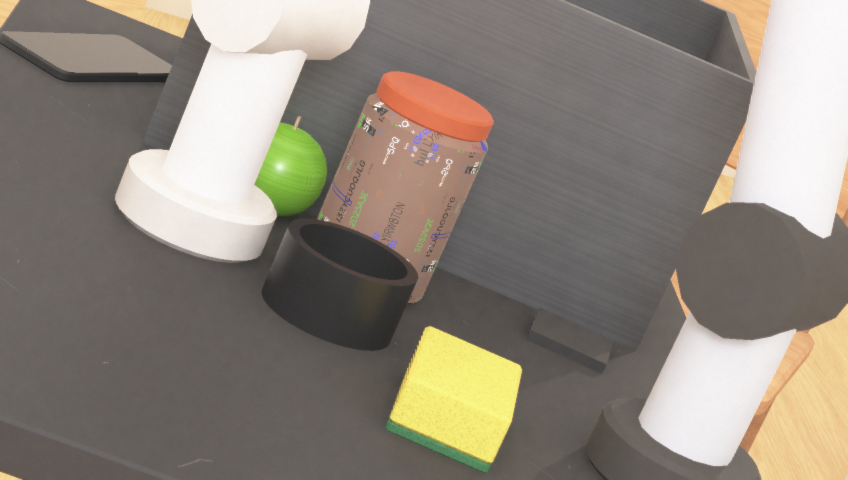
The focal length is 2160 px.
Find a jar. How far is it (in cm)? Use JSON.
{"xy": [409, 168], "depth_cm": 144.5}
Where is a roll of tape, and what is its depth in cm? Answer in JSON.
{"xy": [336, 289], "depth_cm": 136.6}
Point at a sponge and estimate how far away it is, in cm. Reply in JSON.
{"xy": [456, 399], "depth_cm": 127.0}
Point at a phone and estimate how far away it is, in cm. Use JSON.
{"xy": [87, 56], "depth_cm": 172.2}
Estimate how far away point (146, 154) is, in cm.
146.2
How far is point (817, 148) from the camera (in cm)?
129.3
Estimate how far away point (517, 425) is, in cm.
137.5
